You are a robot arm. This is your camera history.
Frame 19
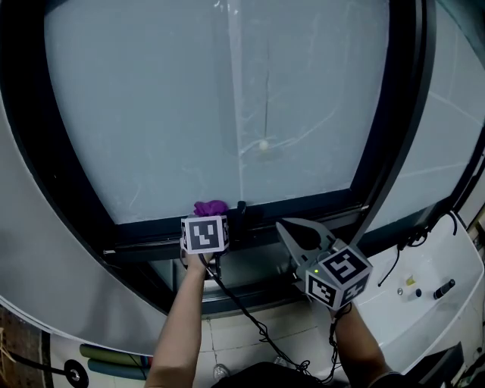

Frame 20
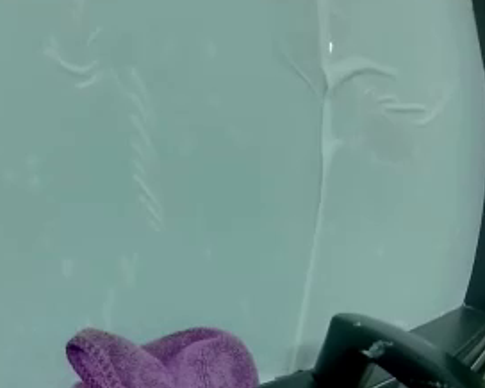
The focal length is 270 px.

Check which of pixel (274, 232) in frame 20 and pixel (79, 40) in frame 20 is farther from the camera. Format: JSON {"result": "pixel (274, 232) in frame 20"}
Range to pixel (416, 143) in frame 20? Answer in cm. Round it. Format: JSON {"result_cm": 21}
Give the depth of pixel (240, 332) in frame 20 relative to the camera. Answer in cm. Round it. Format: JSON {"result_cm": 13}
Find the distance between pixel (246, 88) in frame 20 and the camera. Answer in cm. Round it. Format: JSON {"result_cm": 13}
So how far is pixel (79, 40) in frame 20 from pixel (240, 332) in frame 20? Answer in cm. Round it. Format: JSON {"result_cm": 15}
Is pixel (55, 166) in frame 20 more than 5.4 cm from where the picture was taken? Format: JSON {"result": true}
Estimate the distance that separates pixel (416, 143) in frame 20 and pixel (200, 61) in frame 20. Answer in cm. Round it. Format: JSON {"result_cm": 19}
